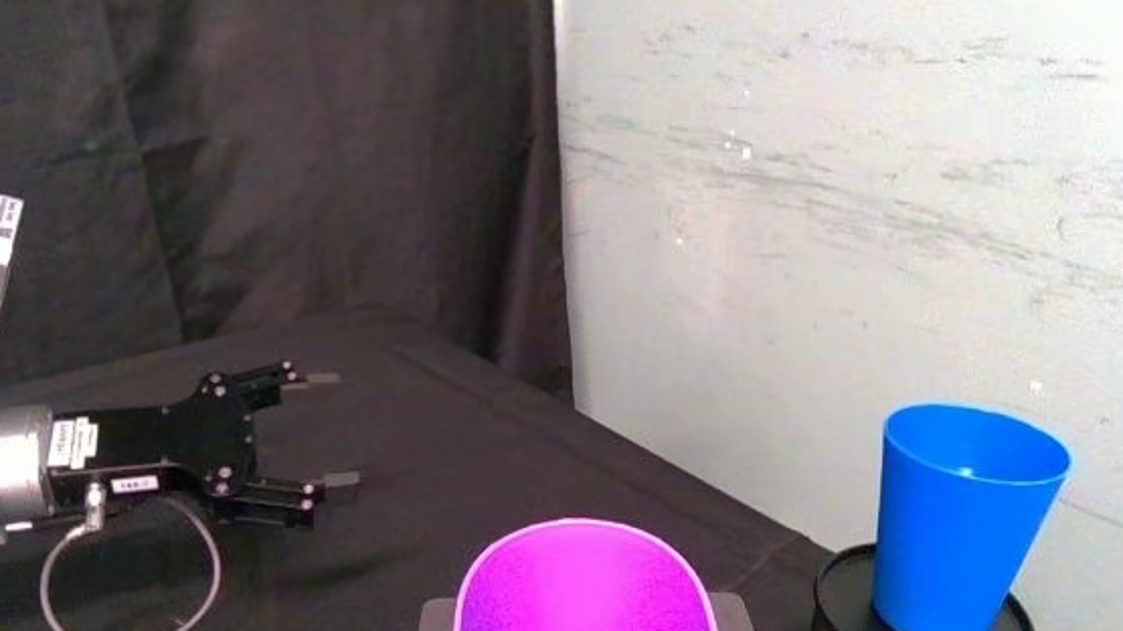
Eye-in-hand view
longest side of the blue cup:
3.7 inches
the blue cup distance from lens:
10.7 inches
